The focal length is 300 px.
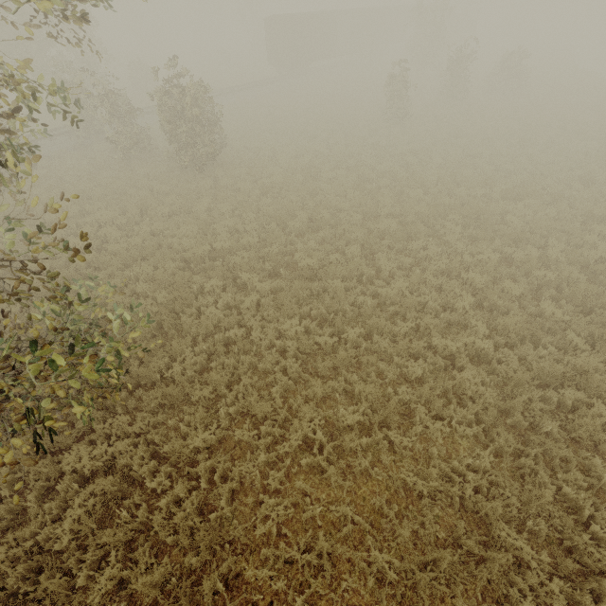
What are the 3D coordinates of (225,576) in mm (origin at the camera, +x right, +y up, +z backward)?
(-1211, -4286, -4754)

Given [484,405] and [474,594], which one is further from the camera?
[484,405]

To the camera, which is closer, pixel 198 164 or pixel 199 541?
pixel 199 541

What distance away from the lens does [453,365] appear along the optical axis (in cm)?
729

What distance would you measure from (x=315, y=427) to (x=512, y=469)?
3720mm

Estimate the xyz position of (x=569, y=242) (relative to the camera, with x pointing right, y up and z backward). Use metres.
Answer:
(9.17, 2.07, -10.43)

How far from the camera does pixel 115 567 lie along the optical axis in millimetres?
4488

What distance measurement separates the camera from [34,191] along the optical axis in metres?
14.2

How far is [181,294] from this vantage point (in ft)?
28.7

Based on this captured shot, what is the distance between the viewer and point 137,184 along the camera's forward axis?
14445mm

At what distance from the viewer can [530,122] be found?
18.9m

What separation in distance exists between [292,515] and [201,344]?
13.9 feet

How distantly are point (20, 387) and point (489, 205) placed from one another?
14.8m

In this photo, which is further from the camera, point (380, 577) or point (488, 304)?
point (488, 304)

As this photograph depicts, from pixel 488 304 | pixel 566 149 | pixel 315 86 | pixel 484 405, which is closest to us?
pixel 484 405

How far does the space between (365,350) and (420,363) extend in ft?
4.45

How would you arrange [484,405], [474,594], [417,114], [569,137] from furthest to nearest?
[417,114] → [569,137] → [484,405] → [474,594]

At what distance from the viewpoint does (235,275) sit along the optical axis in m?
9.96

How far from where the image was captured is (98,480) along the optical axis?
5.20 meters

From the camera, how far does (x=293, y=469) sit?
18.5 ft

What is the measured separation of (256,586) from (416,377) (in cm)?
487
